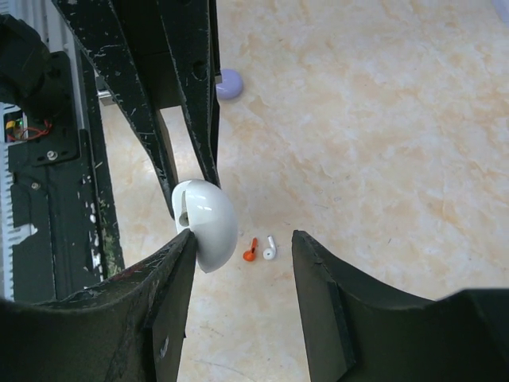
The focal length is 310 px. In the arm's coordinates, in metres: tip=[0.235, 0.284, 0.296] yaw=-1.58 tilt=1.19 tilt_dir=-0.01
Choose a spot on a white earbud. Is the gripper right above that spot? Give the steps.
White earbud: at (203, 210)
Going straight down, the gripper lands at: (244, 274)
Error right in the image ≈ -0.021 m
Error up in the image ≈ 0.012 m
Image right, in the arm's axes = (cos(yaw), sin(yaw)) = (cos(-1.58), sin(-1.58)) = (-0.009, -1.000)
Image up, in the arm's axes = (-sin(yaw), cos(yaw)) = (1.000, -0.009)
Move = error right × image right + error up × image up = -0.021 × (-0.009, -1.000) + 0.012 × (1.000, -0.009) = (0.012, 0.021) m
Goal = tip + move = (0.235, 0.284) + (0.012, 0.021) = (0.247, 0.305) m
Length of the move = √(0.012² + 0.021²) = 0.024 m
Lined up (within 0.02 m)? 0.024 ≥ 0.02, so no
